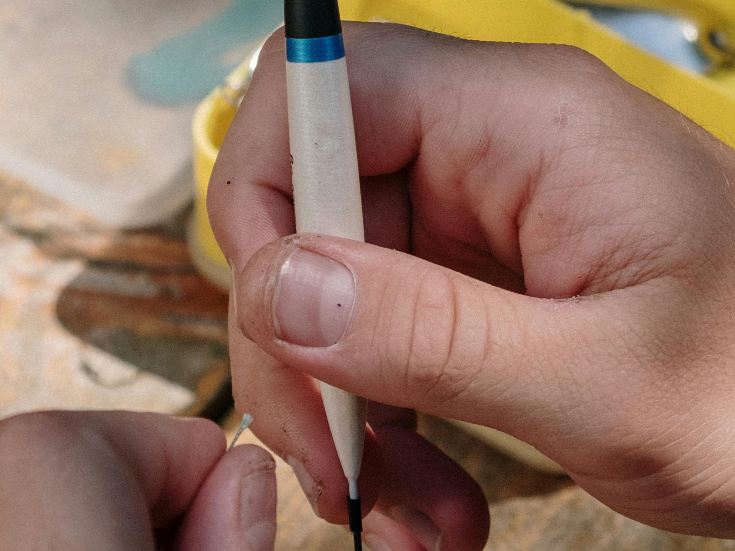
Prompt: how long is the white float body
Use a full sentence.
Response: Measured along its longest side, the white float body is about 6.5 cm.

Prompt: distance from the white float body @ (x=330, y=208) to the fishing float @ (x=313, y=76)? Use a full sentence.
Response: The straight-line distance between the white float body @ (x=330, y=208) and the fishing float @ (x=313, y=76) is 2.1 cm.

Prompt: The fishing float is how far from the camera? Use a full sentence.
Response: The distance between the camera and the fishing float comes out to 35.6 cm.

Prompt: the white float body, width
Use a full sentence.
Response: The breadth of the white float body is about 0.9 cm.

